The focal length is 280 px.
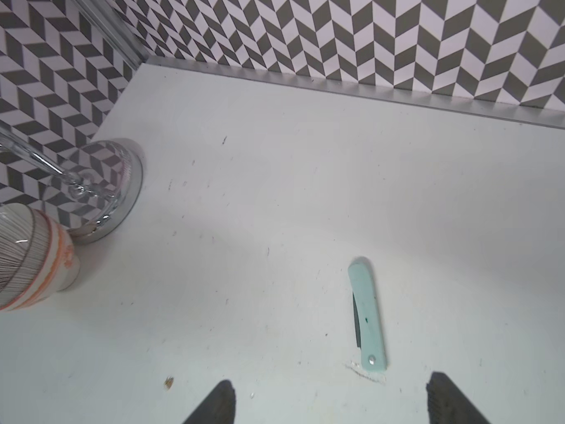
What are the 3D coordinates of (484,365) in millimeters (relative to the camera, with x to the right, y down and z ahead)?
(172, 122, 216)

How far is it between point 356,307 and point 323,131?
0.687 feet

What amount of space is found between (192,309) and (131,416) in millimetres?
110

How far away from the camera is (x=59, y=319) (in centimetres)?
35.2

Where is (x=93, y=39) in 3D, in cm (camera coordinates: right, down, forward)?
(-32.6, -27.7, 52.9)

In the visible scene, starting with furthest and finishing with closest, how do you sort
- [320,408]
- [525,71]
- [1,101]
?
[1,101]
[525,71]
[320,408]

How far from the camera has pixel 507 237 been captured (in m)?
0.25

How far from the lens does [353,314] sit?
0.852ft

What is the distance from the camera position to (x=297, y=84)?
413 mm

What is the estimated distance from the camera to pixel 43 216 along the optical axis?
352 mm

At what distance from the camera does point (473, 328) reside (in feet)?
0.75

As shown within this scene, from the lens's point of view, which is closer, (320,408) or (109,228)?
(320,408)

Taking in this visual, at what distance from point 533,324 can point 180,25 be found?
22.73 inches

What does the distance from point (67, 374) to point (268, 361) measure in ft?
0.78

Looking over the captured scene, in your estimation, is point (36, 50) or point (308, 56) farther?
point (36, 50)

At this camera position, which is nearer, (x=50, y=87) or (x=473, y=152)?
(x=473, y=152)

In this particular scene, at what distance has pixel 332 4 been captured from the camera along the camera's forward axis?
1.070 ft

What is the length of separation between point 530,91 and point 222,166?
364 millimetres

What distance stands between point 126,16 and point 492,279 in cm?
65.0

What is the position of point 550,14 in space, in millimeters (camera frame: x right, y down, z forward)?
(235, -161, 236)

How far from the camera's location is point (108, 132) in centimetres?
48.1

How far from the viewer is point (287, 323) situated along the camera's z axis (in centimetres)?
27.5

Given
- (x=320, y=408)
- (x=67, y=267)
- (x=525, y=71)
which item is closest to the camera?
(x=320, y=408)
